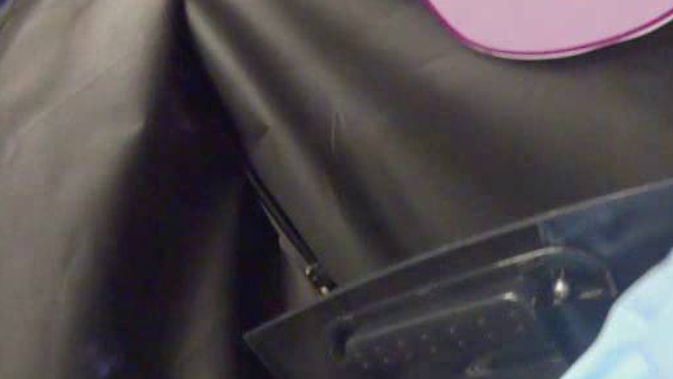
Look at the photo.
the surface at (285,110) camera range: 19.7 inches
depth gap the surface at (356,89) vs the surface at (522,18): 4.5 inches
measured depth of the surface at (371,151): 18.1 inches
the surface at (626,113) camera distance: 12.0 inches
depth to the surface at (615,56): 11.7 inches
the surface at (650,47) depth estimate: 10.8 inches
true distance the surface at (371,151) to the surface at (650,47): 11.5 inches
